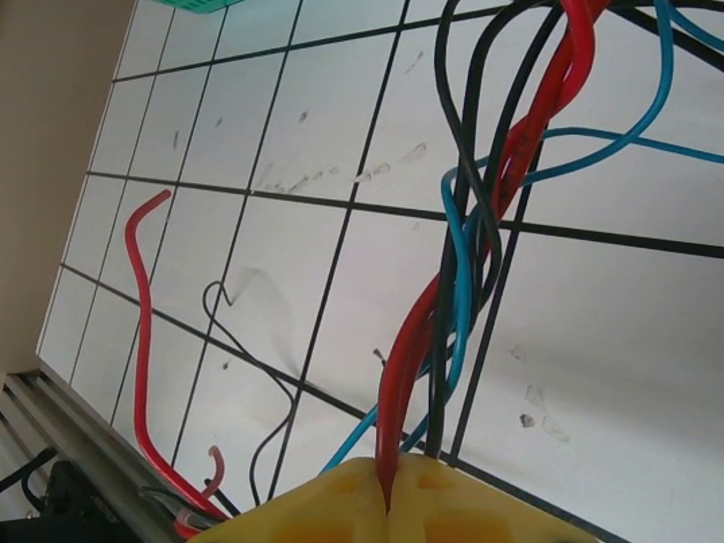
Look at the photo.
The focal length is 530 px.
From where the camera is, is the spot at (50, 329) the more distant one compared to the spot at (337, 233)? Reply YES or NO.
YES.

The spot at (391, 132) or the spot at (31, 334): which one is nearer the camera?
The spot at (391, 132).

From the spot at (219, 161), how far is the spot at (31, 334), in cm?
Approximately 38.7 cm.

Guess how far the spot at (50, 181) is from the lens. (Unit: cm)
Approximately 60.7 cm.

Let me know the depth of the spot at (682, 204). (Unit: cm)
Approximately 17.8 cm.

